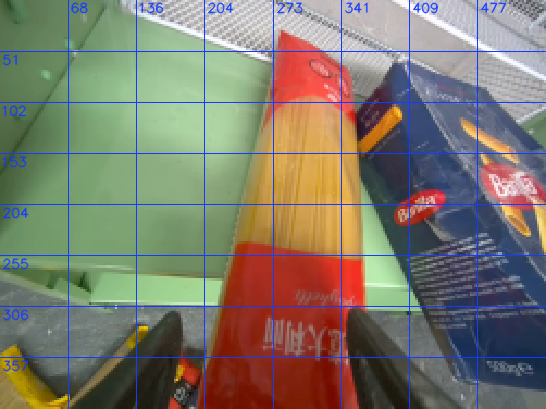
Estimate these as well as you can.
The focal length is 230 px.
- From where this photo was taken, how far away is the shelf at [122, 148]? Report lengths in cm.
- 13.5 cm
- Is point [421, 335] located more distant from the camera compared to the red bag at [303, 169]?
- yes
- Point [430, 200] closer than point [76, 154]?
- no
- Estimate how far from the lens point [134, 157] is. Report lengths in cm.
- 13.5 cm
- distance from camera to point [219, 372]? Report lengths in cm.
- 8.5 cm
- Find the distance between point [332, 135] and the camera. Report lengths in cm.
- 15.7 cm
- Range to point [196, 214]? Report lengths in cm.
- 13.6 cm
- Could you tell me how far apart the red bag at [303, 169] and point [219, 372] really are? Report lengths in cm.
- 9.8 cm
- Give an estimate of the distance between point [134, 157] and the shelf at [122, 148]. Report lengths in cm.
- 0.8 cm
